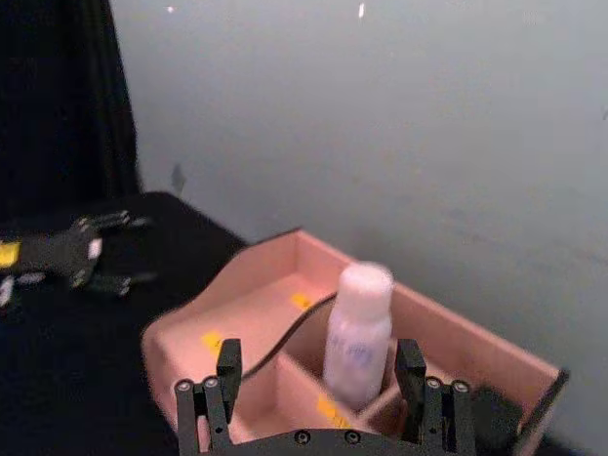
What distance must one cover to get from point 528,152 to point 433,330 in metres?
0.17

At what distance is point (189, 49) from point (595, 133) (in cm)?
61.0

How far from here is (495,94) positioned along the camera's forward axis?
1.075 feet

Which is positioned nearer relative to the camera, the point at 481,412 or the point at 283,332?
the point at 481,412

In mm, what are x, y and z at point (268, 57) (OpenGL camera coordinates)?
(-48, 233, -523)

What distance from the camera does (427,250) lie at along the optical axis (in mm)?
423

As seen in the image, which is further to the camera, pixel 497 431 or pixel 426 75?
pixel 426 75

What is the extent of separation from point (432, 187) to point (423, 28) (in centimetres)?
15.1

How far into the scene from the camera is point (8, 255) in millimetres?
356

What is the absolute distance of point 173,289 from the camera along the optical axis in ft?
1.83

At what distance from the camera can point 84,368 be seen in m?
0.42

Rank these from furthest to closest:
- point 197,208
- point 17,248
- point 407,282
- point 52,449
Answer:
point 197,208, point 407,282, point 17,248, point 52,449

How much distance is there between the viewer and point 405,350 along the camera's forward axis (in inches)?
5.97

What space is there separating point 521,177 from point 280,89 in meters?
0.33

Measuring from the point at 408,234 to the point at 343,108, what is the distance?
6.54 inches

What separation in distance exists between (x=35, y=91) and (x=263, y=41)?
1.940 ft

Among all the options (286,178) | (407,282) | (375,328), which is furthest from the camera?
(286,178)

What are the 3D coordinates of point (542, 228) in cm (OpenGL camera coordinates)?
(20.5, 0.0, -33.1)

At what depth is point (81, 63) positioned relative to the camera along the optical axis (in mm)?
849

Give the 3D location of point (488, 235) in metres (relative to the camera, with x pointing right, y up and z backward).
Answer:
(0.177, -0.008, -0.368)

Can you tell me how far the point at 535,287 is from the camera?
0.35m

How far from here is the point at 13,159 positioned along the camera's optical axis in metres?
0.81

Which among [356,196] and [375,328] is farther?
[356,196]
